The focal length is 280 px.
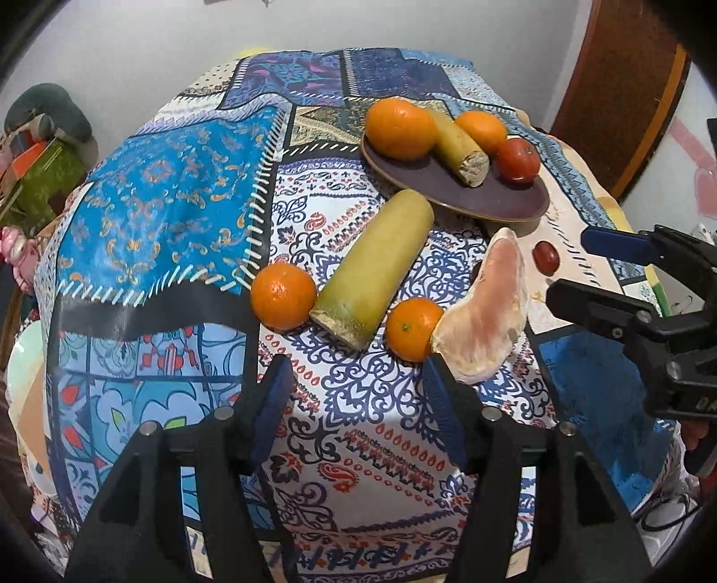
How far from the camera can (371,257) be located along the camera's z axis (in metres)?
0.150

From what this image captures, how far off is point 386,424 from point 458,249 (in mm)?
133

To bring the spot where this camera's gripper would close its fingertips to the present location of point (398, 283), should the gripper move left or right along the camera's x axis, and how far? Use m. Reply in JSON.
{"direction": "right", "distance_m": 0.023}

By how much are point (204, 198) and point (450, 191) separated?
8.28 inches

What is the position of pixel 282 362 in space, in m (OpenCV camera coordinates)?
(-0.032, 0.030, 0.109)

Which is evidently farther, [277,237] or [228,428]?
[277,237]

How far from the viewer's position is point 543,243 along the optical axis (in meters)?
0.184

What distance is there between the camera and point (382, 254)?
152mm

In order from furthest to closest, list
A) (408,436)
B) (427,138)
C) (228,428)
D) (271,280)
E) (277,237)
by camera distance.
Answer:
(427,138), (277,237), (271,280), (408,436), (228,428)

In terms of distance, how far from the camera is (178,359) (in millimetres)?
129

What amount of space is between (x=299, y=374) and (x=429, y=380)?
6.8cm

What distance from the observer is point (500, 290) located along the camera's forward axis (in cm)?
14.1

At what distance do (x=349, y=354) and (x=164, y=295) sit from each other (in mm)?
124

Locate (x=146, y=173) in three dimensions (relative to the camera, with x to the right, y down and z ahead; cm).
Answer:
(-19.8, -10.8, 18.3)

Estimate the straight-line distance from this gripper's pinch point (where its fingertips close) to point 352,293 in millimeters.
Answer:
33

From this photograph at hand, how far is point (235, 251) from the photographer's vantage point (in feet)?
0.596

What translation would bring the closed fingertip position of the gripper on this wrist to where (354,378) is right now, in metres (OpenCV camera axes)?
(-0.002, 0.011, 0.007)

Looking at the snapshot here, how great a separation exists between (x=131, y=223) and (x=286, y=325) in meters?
0.170

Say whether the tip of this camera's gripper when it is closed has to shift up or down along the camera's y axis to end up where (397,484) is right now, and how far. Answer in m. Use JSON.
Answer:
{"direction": "down", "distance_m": 0.051}

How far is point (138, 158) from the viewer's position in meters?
0.197

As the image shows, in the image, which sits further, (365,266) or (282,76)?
(282,76)

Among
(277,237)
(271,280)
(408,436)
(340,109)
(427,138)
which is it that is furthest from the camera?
(340,109)

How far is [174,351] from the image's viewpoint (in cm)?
13.1

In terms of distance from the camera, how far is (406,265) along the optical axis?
161 millimetres

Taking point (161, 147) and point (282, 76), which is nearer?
point (161, 147)

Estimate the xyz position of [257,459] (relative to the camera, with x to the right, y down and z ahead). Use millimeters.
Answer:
(-30, 50, 66)

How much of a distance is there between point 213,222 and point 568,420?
0.930ft
